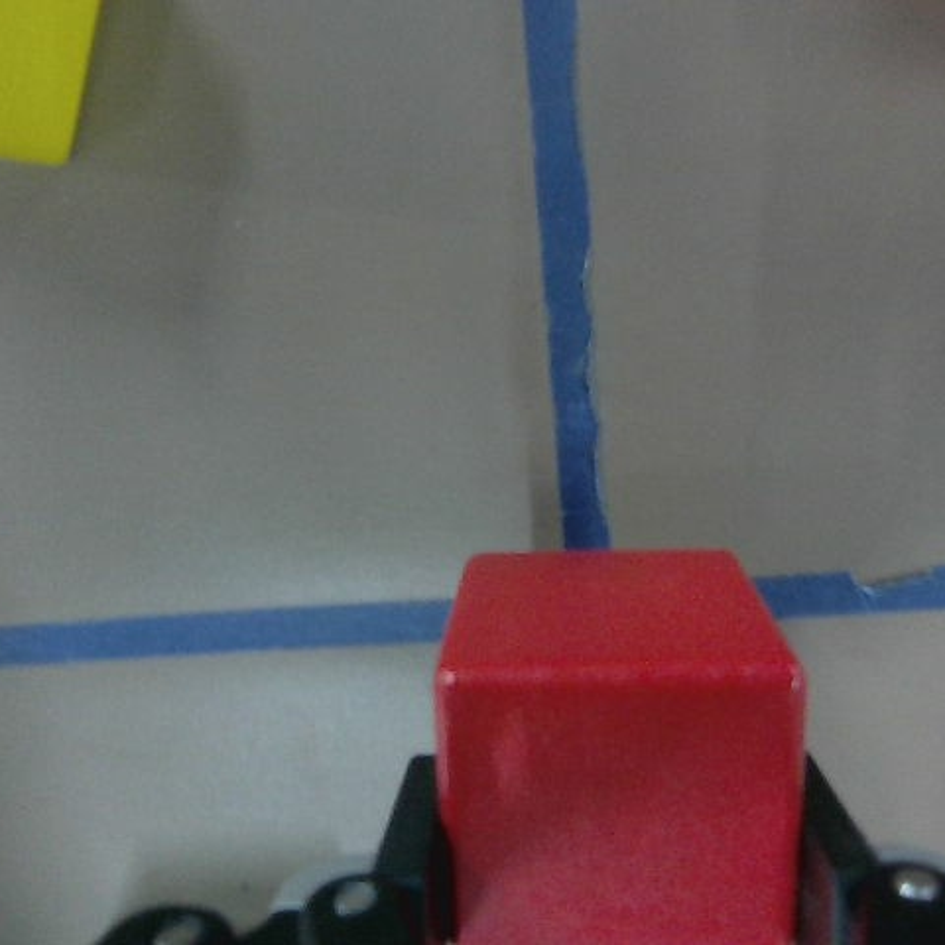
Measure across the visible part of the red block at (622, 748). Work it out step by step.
Physical size ≈ 4.8 cm
Edge pixels: (440, 748), (802, 748)
Size in pixels = 802 − 440 = 362 px
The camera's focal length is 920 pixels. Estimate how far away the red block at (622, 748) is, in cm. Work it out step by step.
Depth = focal length × physical size / size in pixels = 920 × 4.8 / 362 = 12.2 cm
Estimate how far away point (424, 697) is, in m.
0.20
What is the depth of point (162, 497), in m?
0.20
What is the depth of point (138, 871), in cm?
22.1
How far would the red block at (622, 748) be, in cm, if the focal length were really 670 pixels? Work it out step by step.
Depth = focal length × physical size / size in pixels = 670 × 4.8 / 362 = 8.9 cm
